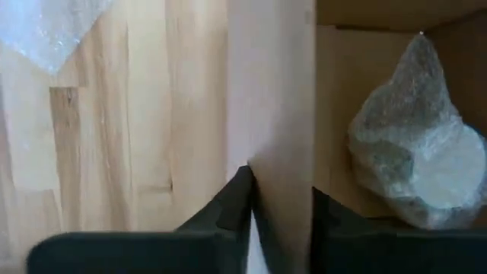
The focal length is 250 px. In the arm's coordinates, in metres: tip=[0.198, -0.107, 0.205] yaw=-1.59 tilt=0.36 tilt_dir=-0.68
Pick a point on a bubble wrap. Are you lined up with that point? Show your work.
Bubble wrap: at (44, 25)
Spot straight below the gripper: (211, 140)
Offset right in the picture ≈ -0.180 m
Offset up in the picture ≈ 0.129 m
Picture right, in the arm's axes = (cos(yaw), sin(yaw)) = (cos(-1.59), sin(-1.59)) = (-0.019, -1.000)
Picture up, in the arm's axes = (-sin(yaw), cos(yaw)) = (1.000, -0.019)
Move = offset right × picture right + offset up × picture up = -0.180 × (-0.019, -1.000) + 0.129 × (1.000, -0.019) = (0.132, 0.178) m
Goal = tip + move = (0.198, -0.107) + (0.132, 0.178) = (0.330, 0.071) m
Length of the move = √(0.132² + 0.178²) = 0.222 m
Lined up (within 0.02 m)? 0.222 ≥ 0.02, so no
